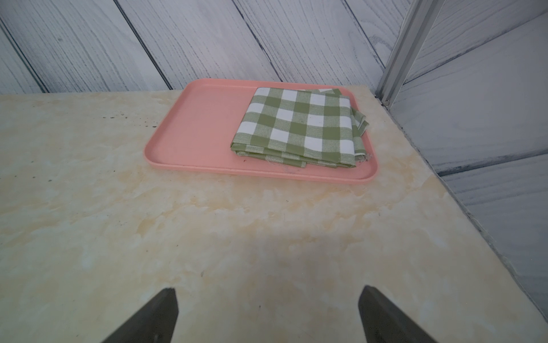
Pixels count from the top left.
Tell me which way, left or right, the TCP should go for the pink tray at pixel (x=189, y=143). Left.
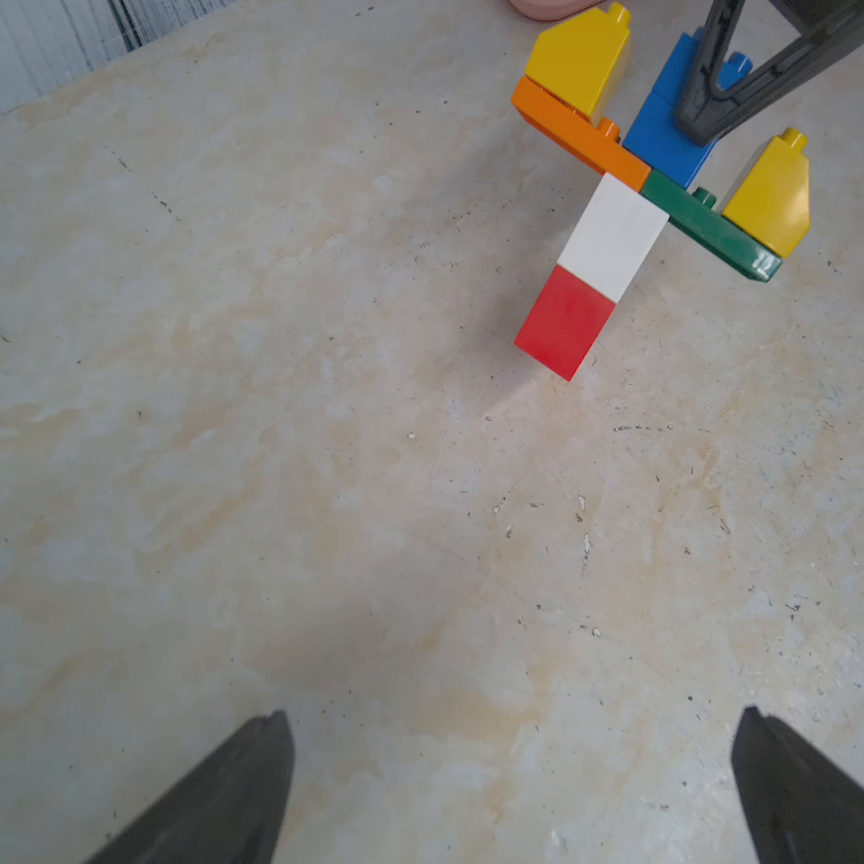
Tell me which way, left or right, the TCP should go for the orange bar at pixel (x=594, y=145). Right.
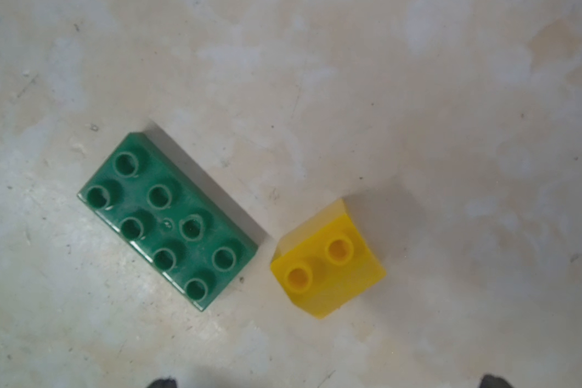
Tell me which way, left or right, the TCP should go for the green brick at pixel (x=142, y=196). Left.
